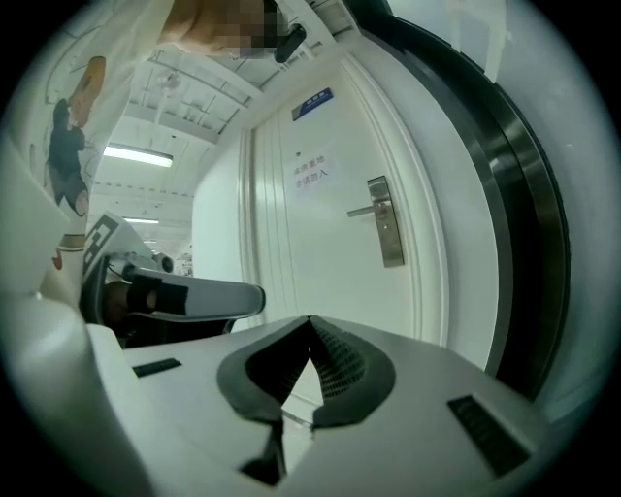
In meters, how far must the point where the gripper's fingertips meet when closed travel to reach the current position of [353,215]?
0.47

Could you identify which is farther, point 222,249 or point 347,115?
point 222,249

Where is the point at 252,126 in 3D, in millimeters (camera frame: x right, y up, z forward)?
(-523, 1085, 1057)

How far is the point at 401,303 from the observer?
0.45 m

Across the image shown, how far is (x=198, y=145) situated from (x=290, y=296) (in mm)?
2635

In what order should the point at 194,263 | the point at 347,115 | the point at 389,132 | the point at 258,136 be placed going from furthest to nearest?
the point at 194,263 > the point at 258,136 > the point at 347,115 > the point at 389,132

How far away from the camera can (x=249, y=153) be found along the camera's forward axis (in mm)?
1029

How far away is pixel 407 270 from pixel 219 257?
1.40 metres

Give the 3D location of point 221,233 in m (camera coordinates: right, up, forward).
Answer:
(-0.804, 0.120, 1.207)

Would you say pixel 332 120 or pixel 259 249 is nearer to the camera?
pixel 332 120

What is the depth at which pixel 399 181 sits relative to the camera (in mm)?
440

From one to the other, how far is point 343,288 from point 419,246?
0.33m

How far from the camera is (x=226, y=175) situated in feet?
4.08

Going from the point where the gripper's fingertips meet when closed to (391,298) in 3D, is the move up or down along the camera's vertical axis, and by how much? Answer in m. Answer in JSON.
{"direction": "down", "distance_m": 0.134}

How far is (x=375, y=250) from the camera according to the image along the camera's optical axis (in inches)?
20.35

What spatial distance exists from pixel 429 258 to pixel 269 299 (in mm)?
827

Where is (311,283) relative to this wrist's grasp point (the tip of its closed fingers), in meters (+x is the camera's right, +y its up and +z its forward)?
(0.013, -0.122, 0.569)

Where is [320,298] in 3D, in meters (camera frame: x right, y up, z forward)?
(0.046, -0.236, 0.646)

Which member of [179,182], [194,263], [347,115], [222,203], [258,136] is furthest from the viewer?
[179,182]

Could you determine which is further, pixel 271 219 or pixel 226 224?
pixel 226 224

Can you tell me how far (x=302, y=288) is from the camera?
707 millimetres

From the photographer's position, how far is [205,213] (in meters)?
1.53

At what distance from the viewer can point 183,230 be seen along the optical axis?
3.50 metres

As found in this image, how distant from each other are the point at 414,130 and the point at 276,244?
839 mm

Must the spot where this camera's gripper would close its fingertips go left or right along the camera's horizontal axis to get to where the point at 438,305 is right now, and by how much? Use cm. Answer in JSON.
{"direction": "right", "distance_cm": 39.8}

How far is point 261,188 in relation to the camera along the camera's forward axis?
938mm

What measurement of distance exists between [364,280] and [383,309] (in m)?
0.13
